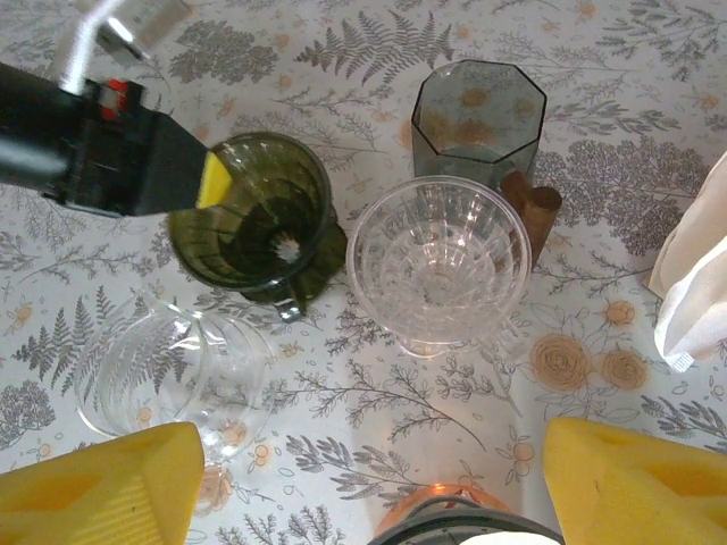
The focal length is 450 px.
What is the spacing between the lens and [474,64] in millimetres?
289

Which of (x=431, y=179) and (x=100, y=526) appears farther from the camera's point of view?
(x=431, y=179)

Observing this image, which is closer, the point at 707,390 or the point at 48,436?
the point at 707,390

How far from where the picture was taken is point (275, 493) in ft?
0.980

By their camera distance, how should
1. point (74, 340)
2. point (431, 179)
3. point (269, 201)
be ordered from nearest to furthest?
point (431, 179) < point (269, 201) < point (74, 340)

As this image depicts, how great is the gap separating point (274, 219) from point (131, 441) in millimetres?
265

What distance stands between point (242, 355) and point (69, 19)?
0.485m

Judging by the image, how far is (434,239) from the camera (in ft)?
0.999

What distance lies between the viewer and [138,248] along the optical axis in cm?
38.9

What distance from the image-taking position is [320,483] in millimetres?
297

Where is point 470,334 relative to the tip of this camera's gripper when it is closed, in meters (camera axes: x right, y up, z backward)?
(0.055, 0.002, -0.148)

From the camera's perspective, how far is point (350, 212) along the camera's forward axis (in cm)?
37.1

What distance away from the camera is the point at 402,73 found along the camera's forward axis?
41.9 centimetres

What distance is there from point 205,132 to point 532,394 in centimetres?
36.9

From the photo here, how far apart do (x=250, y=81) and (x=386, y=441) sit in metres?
0.363

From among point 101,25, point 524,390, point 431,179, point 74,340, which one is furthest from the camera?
point 74,340

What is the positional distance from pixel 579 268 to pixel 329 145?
0.764 ft

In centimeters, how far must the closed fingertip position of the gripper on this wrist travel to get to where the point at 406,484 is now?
22.4

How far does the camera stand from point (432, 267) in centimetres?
32.1

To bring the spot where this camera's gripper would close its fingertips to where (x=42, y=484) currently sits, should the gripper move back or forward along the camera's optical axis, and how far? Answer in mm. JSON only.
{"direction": "back", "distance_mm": 24}

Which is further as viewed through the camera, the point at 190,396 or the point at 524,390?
the point at 190,396

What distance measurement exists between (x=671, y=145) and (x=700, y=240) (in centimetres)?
12.8

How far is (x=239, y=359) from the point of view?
1.108ft

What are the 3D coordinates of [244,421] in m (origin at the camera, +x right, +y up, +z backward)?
(-0.088, -0.108, -0.320)

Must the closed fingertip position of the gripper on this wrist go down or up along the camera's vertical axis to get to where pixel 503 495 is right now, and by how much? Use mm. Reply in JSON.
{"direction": "down", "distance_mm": 106}

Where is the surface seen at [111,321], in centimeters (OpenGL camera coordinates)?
(-21.2, -4.1, -36.5)

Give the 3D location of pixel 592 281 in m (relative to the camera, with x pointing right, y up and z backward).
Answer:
(0.165, -0.006, -0.322)
